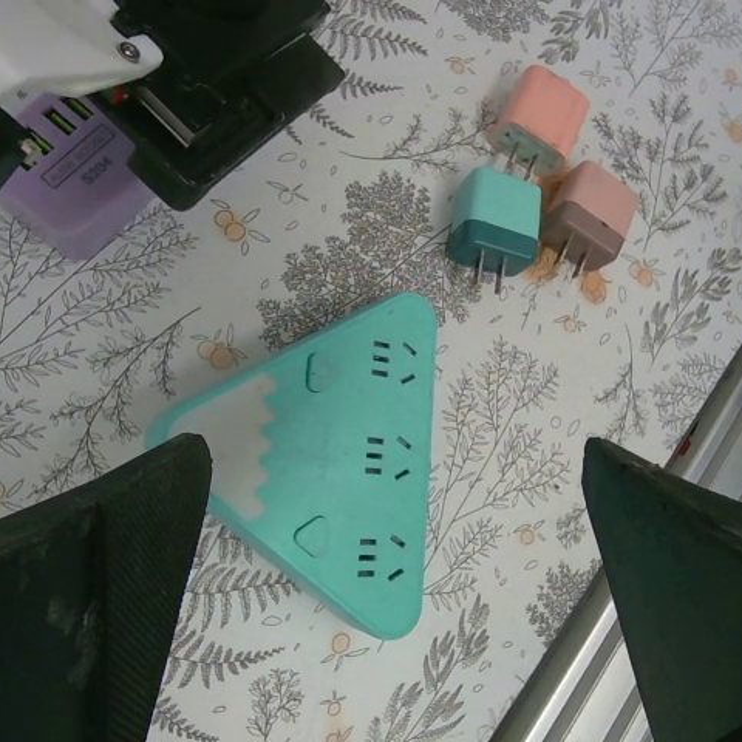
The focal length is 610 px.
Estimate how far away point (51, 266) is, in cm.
26.0
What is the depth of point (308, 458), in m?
0.24
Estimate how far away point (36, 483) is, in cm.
24.6
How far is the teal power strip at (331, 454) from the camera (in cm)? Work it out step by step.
True size ≈ 12.6 cm
Edges: (279, 354), (417, 619)
Size in the image = √((417 - 279)² + (619 - 354)²) = 299 px
Depth = focal length · true size / size in the image = 610 · 12.6 / 299 = 25.7 cm
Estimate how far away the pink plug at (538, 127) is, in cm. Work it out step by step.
True size ≈ 5.0 cm
Edges: (519, 163), (565, 78)
Size in the image = √((565 - 519)² + (163 - 78)²) = 97 px
Depth = focal length · true size / size in the image = 610 · 5.0 / 97 = 31.4 cm
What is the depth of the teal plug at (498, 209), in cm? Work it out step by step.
True size ≈ 5.0 cm
Edges: (487, 270), (506, 173)
Size in the image = √((506 - 487)² + (270 - 173)²) = 99 px
Depth = focal length · true size / size in the image = 610 · 5.0 / 99 = 30.8 cm
